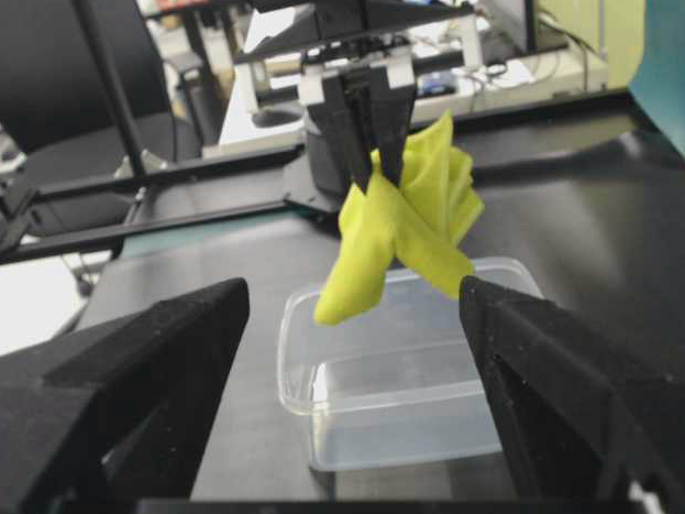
Compare the spot at (180, 351) with the container at pixel (410, 369): which one is closer to the camera? Return JSON.

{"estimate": "spot at (180, 351)"}

At which pixel can you see the towel, and how far away, in centimetres? Return JSON.

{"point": [405, 219], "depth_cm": 38.8}

